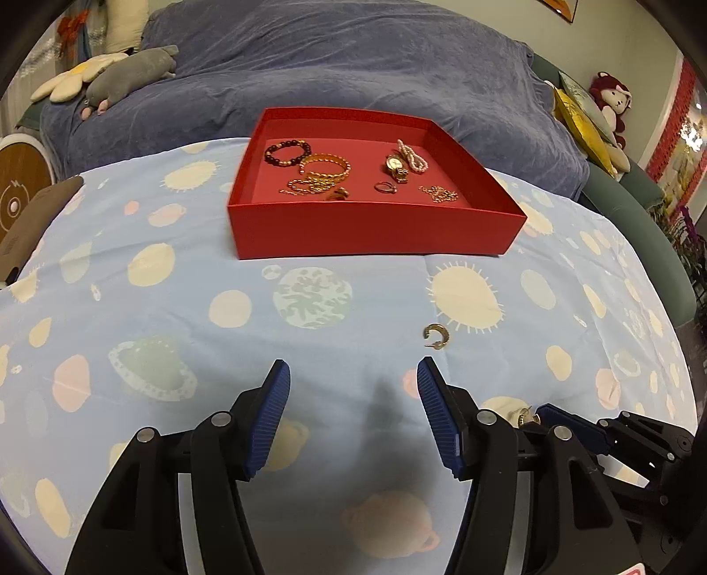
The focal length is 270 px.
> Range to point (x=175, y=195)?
Roughly 22.4 centimeters.
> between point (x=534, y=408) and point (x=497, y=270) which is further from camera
Point (x=497, y=270).
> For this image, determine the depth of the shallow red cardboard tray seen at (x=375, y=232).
Roughly 19.2 centimeters.
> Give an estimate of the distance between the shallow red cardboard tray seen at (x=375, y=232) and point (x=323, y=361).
Roughly 9.7 centimeters.
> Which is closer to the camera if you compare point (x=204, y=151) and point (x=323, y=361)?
Point (x=323, y=361).
